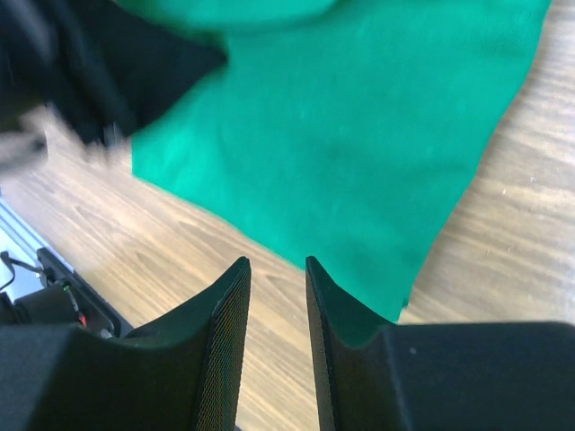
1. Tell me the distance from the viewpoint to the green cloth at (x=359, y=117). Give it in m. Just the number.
0.185
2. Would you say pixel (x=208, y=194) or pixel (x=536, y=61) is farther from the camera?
pixel (x=208, y=194)
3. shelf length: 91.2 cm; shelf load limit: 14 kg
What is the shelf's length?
91.2 cm
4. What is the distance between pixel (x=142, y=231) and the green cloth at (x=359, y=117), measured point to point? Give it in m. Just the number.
0.243
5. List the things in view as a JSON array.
["green cloth", "wood-grain surface", "black gripper fingers", "blurry black object", "dark equipment", "black cable"]
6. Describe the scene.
A green cloth lies mostly flat on a light wood-grain surface. Two dark gripper fingers reach in from the bottom edge, and a blurry black object is at the upper left. Some dark equipment and a cable are visible at the left edge.
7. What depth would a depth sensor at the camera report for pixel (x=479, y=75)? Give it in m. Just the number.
0.149
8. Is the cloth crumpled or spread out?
The cloth is mostly spread out flat.
